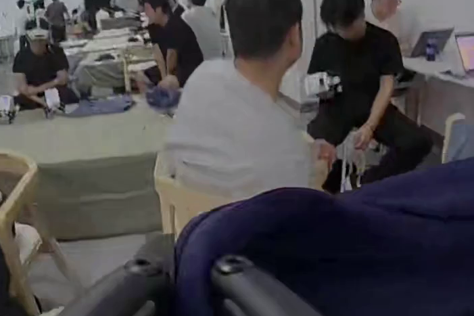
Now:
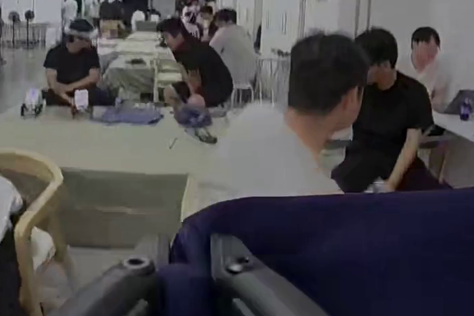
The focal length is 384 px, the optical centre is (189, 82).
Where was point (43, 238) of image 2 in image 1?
[28, 232]
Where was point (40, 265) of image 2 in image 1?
[27, 258]
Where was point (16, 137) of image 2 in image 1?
out of view
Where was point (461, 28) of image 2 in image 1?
out of view
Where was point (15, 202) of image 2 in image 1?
out of view
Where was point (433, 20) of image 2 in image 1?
out of view
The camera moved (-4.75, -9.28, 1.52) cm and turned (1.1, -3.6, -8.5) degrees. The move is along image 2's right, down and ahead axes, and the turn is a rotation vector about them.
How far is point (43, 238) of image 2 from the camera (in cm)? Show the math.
Same point in image 1: (28, 232)
Lens distortion: too large to triangulate
Estimated depth ~ 124.3 cm
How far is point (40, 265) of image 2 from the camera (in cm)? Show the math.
Same point in image 1: (27, 258)
Lens distortion: too large to triangulate
Estimated depth ~ 111.4 cm
